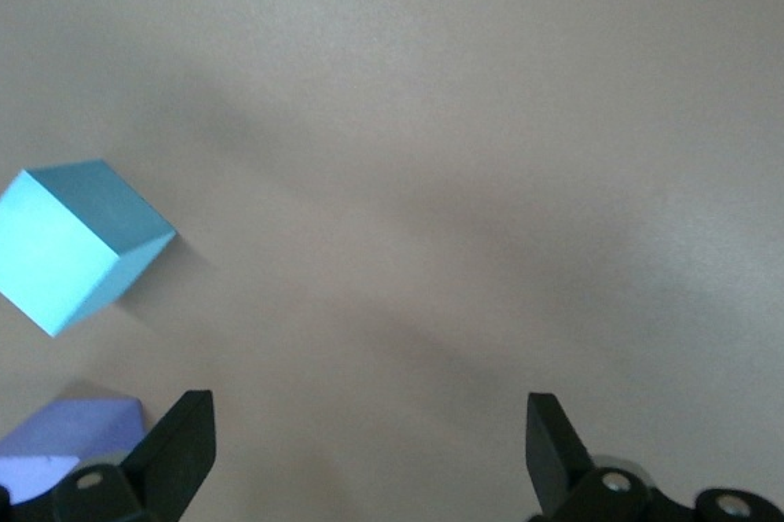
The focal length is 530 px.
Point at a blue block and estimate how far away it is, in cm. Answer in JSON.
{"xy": [67, 236], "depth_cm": 25.3}
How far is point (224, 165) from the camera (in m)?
0.304
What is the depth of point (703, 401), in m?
0.317
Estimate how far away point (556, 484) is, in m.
0.120
